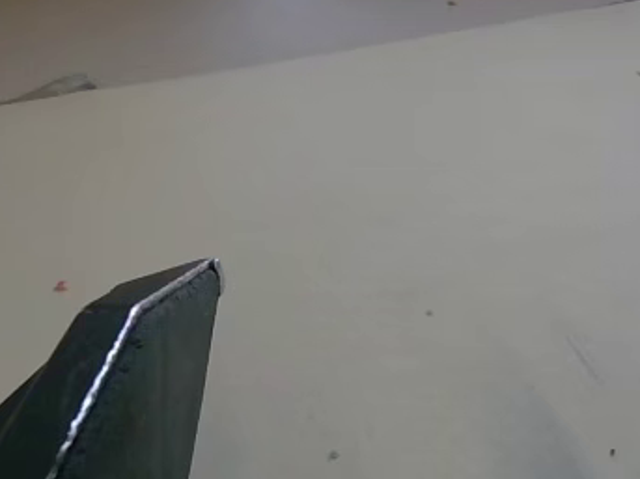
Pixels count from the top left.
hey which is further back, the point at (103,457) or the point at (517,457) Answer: the point at (517,457)
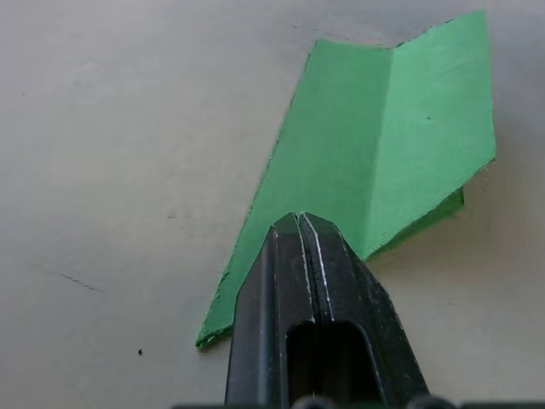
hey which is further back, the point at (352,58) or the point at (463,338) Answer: the point at (352,58)
